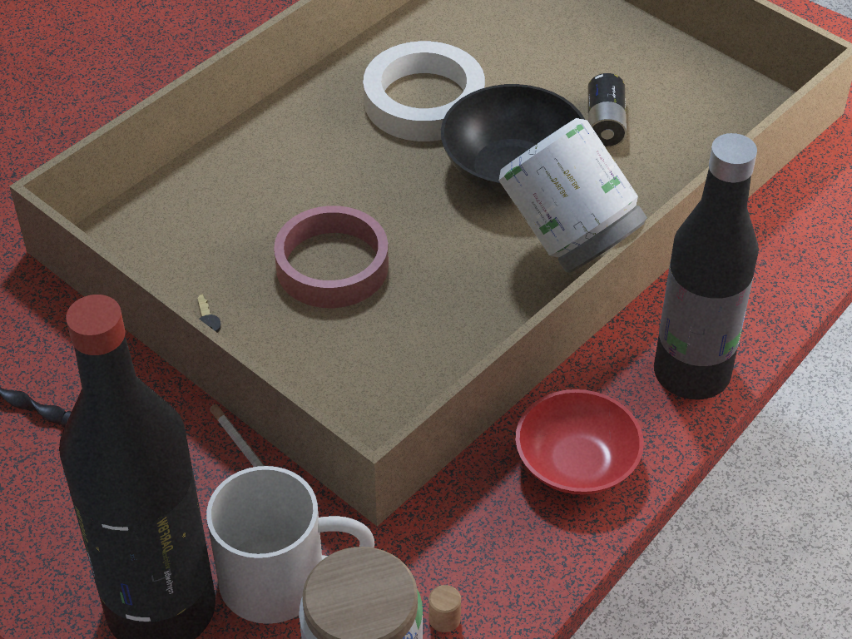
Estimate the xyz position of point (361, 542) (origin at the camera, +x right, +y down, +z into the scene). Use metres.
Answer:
(-0.043, 0.149, 1.102)

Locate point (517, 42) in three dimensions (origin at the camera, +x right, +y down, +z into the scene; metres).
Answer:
(0.085, -0.258, 1.526)

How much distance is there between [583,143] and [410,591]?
403 mm

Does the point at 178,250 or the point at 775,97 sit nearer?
the point at 178,250

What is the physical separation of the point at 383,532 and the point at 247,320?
0.745ft

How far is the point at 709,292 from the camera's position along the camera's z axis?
3.804 feet

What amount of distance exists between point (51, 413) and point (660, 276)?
1.619 ft

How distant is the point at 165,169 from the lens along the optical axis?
1413mm

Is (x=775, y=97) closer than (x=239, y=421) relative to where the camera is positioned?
No

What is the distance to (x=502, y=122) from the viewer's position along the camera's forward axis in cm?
143.1

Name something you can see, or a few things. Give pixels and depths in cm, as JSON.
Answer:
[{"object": "battery", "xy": [607, 108], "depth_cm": 141.5}]

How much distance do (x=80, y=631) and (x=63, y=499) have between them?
11.3cm

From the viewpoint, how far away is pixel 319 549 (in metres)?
1.107

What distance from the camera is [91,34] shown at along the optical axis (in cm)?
153.9

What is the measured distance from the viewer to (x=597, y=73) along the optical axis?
1.496m

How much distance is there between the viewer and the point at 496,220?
4.500 ft

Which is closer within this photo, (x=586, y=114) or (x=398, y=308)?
(x=398, y=308)

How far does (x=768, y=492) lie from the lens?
1.965 metres
